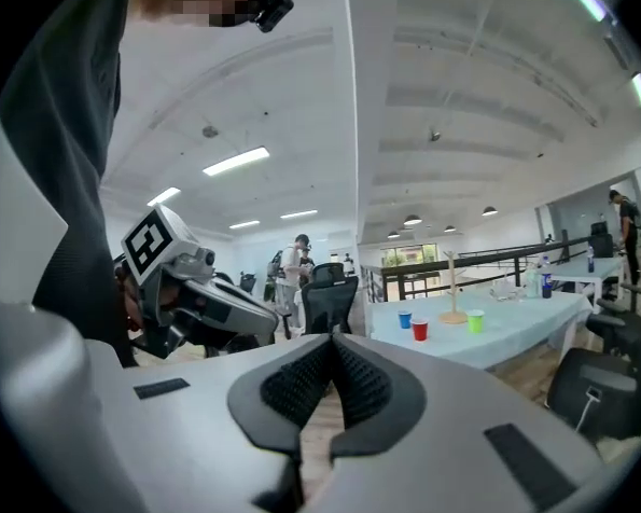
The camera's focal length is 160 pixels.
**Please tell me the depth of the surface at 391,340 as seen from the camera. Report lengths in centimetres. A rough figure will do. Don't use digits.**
sixty-one centimetres

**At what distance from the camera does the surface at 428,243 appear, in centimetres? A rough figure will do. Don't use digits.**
six hundred seventy-five centimetres

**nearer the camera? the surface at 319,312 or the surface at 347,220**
the surface at 319,312

